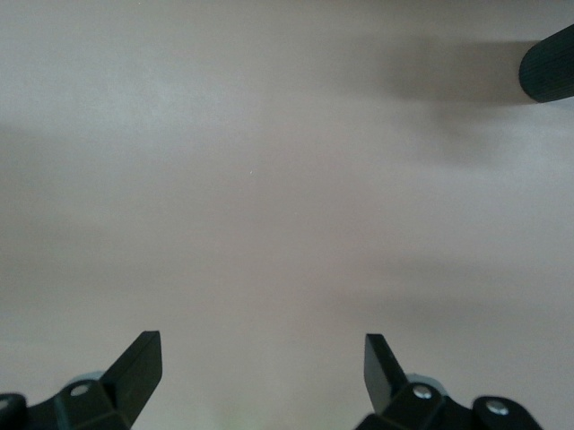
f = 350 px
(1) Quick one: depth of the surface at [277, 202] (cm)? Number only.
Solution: 59.3
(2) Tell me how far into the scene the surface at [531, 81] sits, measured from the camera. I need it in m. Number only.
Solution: 0.524
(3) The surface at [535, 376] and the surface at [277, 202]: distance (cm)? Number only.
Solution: 56.9
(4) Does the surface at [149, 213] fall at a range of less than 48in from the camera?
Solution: Yes.
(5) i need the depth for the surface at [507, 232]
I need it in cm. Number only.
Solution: 59.0
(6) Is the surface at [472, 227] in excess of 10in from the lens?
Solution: Yes.
